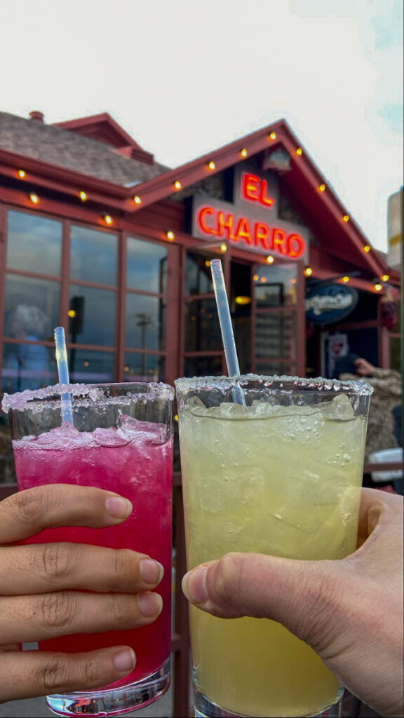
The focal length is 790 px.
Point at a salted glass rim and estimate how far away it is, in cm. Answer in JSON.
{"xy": [275, 384], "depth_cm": 34.6}
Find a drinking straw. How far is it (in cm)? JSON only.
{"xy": [226, 327], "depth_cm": 37.9}
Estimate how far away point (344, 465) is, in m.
0.353
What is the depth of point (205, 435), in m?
0.353
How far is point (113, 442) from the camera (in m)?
0.364
